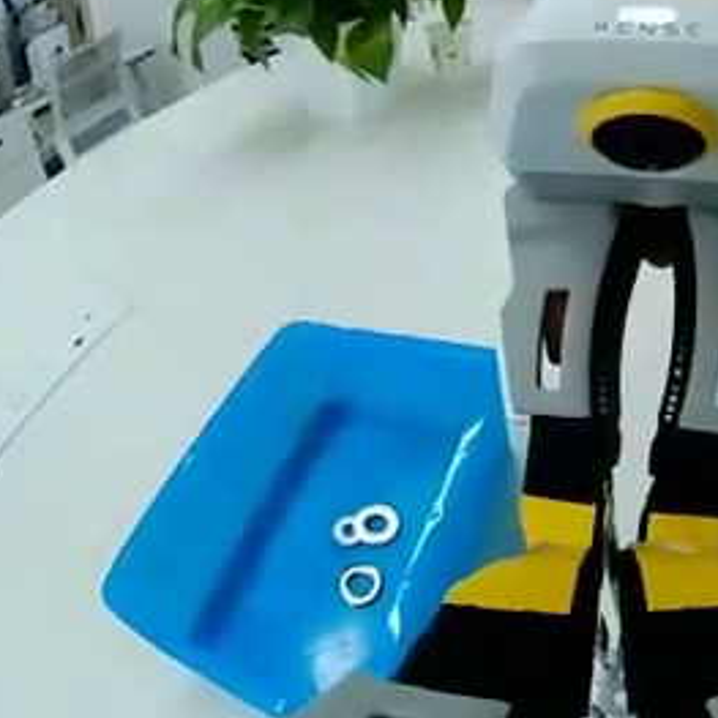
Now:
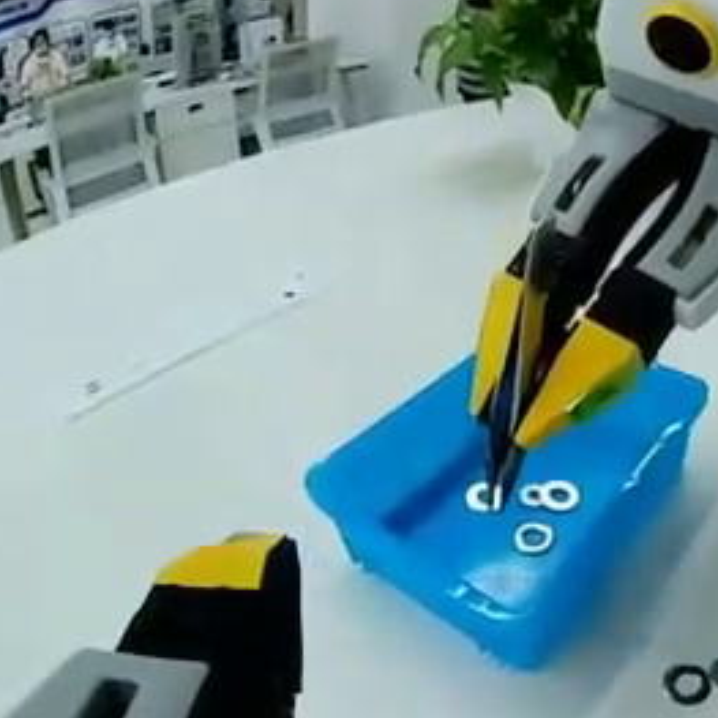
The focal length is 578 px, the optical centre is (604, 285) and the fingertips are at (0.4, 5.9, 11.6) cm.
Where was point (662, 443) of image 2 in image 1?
[463, 452]
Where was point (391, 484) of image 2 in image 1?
[200, 561]
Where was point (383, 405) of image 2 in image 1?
[167, 466]
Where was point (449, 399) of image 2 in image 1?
[240, 428]
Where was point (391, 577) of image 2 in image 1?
[223, 682]
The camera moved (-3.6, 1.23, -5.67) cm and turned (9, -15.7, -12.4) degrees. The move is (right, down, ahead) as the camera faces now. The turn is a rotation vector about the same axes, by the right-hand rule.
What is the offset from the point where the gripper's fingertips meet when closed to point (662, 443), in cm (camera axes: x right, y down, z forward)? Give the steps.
Same point in image 1: (463, 452)
Lens distortion: small
Corrected for the turn = (463, 452) rotated by (-9, 15.7, 12.4) degrees = (577, 529)
Parallax in y = 529 − 443 = 86 px
Pixels from centre = 529 − 285 = 244 px
Depth = (focal length × move down − pixels from centre × move ahead) ÷ parallax = (578 × 1.23 − 244 × (-5.67)) ÷ 86 = (710.94 − (-1383.48)) ÷ 86 = 2094.42 ÷ 86 = 24.4 cm
Right of the camera ≈ 2.5 cm
Down from the camera ≈ 6.9 cm
Offset = (right, down, depth) − fingertips = (2.5, 6.9, 24.4) − (0.4, 5.9, 11.6) = (2.1, 1.0, 12.8) cm
Would the fingertips close on that exact spot? no
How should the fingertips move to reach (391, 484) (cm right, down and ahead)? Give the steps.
Same point in image 1: (200, 561)
Lens distortion: too large to triangulate
Depth ≈ 25.9 cm
Right of the camera ≈ -10.5 cm
Down from the camera ≈ 9.8 cm
Offset = (right, down, depth) − fingertips = (-10.5, 9.8, 25.9) − (0.4, 5.9, 11.6) = (-10.9, 3.9, 14.3) cm
Would the fingertips close on that exact spot? no
